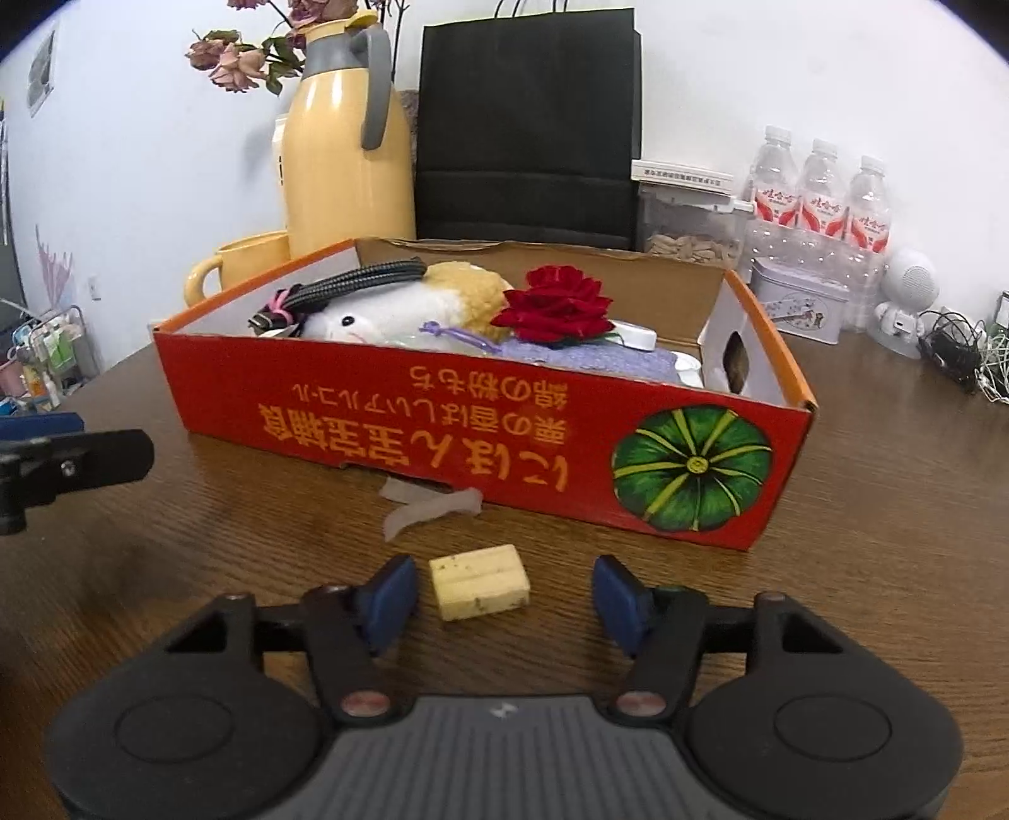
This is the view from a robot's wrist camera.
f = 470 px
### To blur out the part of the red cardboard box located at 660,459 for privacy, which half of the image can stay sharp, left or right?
left

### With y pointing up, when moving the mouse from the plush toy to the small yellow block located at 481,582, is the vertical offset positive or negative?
negative

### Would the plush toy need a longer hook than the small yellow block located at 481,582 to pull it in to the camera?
yes

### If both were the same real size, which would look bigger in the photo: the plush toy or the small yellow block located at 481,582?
the small yellow block

